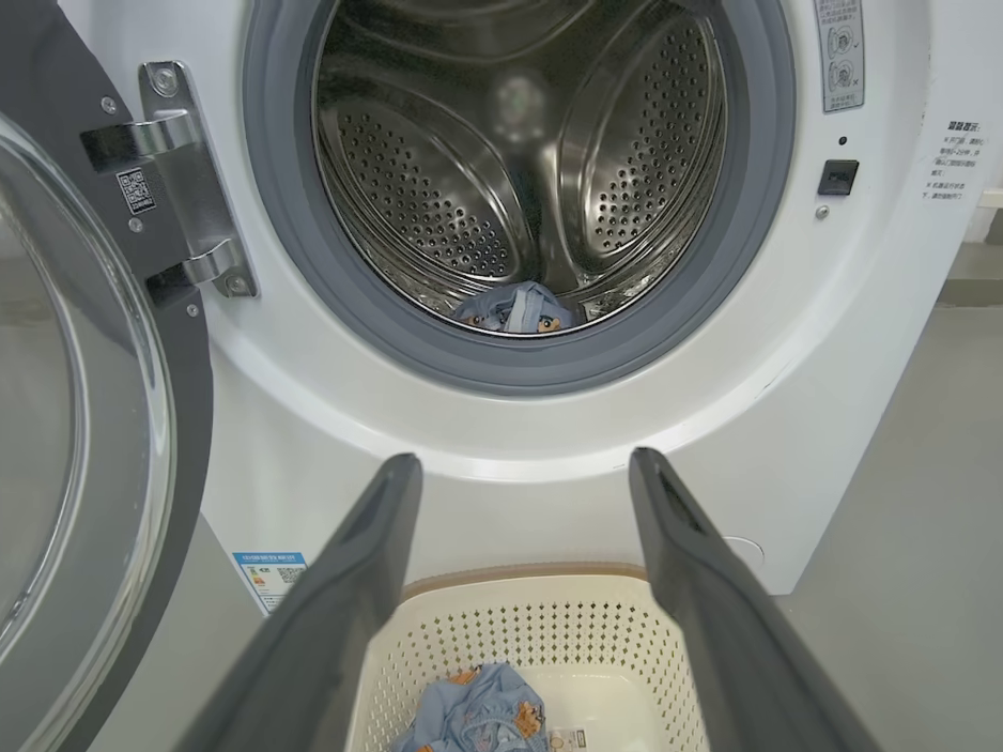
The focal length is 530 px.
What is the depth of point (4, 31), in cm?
18.3
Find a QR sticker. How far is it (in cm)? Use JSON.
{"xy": [140, 201], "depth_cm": 25.1}
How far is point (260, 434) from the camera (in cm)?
38.3
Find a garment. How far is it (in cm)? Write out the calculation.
Location: (478, 731)
Opposite edges: (415, 716), (543, 716)
Size in pixels = 543 − 415 = 128 px
True size ≈ 10.4 cm
Distance = focal length × true size / size in pixels = 530 × 10.4 / 128 = 43.1 cm
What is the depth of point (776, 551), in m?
0.50
